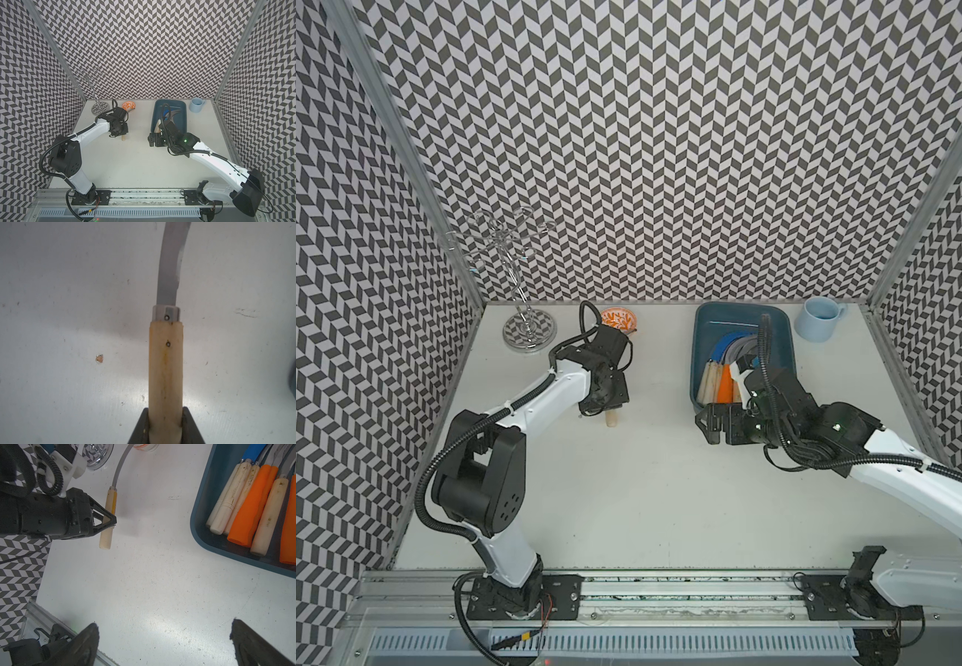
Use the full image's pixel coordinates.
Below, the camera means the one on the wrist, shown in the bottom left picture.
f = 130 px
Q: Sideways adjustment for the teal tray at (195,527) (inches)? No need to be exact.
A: That's 3 in to the right.
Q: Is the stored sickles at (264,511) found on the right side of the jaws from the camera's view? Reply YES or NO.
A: YES.
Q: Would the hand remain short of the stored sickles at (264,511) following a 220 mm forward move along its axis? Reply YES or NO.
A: NO.
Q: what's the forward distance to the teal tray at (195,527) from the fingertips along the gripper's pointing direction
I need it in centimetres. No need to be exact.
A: About 16 cm, forward only.
